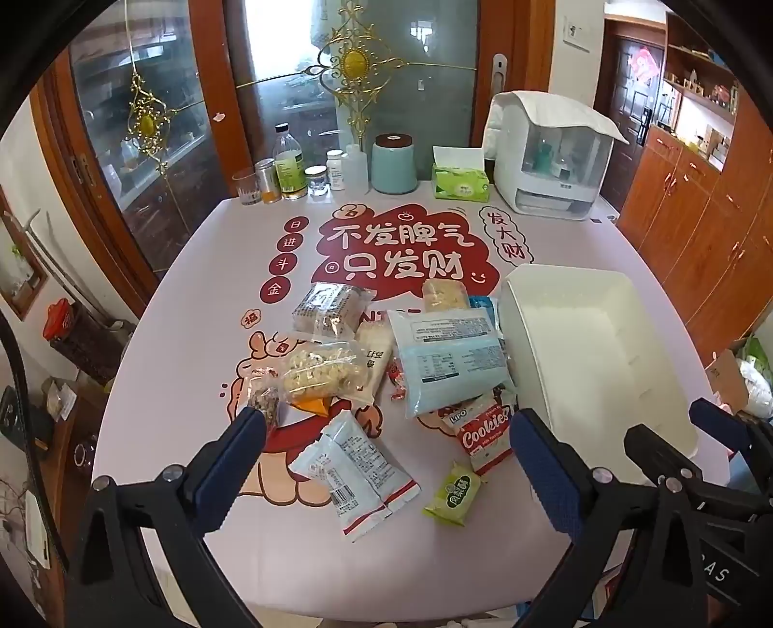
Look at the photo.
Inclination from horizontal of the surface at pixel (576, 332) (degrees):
1°
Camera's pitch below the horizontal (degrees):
50°
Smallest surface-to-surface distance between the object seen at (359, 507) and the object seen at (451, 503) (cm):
3.6 centimetres
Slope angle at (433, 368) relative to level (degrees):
14°
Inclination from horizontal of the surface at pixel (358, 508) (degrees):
41°
